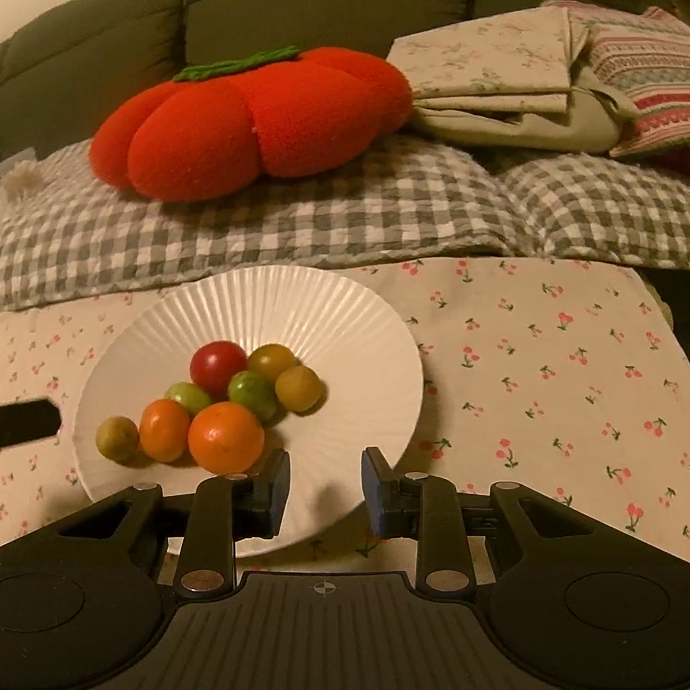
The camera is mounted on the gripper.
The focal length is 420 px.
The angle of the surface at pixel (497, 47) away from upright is 57°.
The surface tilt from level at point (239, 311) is 28°.
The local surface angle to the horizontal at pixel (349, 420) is 29°.
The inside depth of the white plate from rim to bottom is 0.04 meters.
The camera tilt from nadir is 44°.
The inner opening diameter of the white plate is 0.20 meters.
